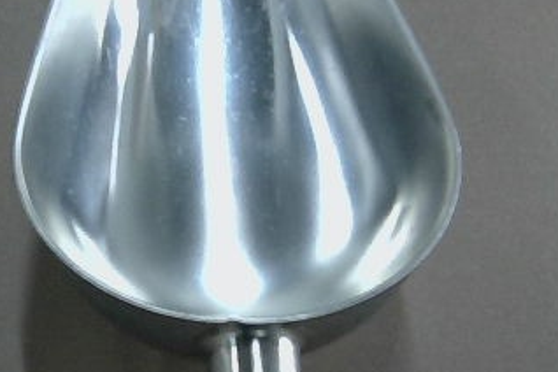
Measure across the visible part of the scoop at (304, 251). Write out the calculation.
Physical size ≈ 8.5 cm
Edges: (134, 329), (459, 182)
Size in the image = √((459 - 134)² + (329 - 182)²) = 357 px
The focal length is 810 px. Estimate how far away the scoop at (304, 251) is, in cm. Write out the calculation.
Depth = focal length · physical size / size in the image = 810 · 8.5 / 357 = 19.3 cm
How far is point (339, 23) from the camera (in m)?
0.219
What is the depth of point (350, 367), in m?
0.206
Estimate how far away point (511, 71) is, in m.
0.237
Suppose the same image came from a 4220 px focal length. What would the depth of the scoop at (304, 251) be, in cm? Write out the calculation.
Depth = focal length · physical size / size in the image = 4220 · 8.5 / 357 = 100.5 cm
